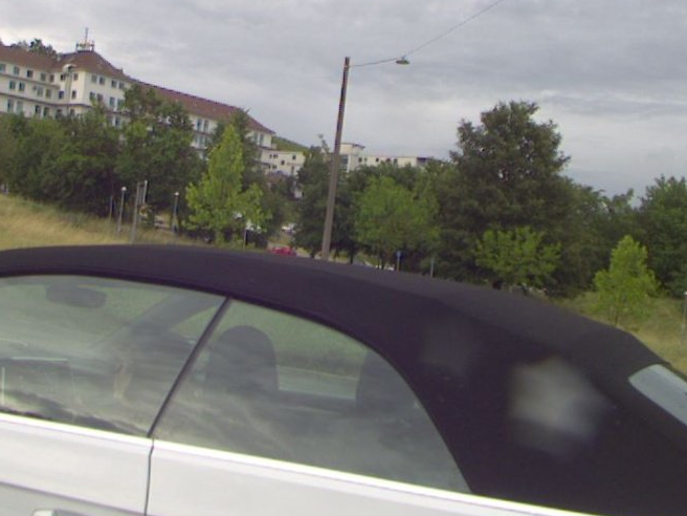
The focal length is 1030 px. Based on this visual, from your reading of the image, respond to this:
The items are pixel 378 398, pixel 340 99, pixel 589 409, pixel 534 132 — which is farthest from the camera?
pixel 534 132

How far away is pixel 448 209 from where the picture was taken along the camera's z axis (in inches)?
3104

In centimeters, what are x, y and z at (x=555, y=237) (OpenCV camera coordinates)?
(1504, -138, 7712)

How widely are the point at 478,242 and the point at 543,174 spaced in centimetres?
899

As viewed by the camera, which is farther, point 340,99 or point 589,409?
point 340,99

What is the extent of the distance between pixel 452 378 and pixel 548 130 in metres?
81.8

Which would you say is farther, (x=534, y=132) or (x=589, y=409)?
(x=534, y=132)

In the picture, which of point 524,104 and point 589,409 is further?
point 524,104

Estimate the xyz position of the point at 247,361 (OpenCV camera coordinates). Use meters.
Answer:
(-0.23, 0.23, 2.40)

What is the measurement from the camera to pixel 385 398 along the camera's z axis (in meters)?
2.97

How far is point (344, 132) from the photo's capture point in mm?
44746

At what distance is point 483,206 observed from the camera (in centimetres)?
7891

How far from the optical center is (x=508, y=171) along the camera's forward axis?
3065 inches

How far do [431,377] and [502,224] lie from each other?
76.3 m

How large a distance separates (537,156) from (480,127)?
17.6ft

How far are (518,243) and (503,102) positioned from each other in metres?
13.9

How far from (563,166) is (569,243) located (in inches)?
221

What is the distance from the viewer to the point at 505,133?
264 feet

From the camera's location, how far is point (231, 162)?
4755 centimetres

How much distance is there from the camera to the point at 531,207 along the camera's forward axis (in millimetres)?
77052

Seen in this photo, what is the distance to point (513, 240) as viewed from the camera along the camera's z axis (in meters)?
78.9

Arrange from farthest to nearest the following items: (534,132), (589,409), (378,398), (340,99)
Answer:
(534,132)
(340,99)
(378,398)
(589,409)

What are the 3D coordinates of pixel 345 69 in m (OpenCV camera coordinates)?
(-0.02, -7.69, 44.43)
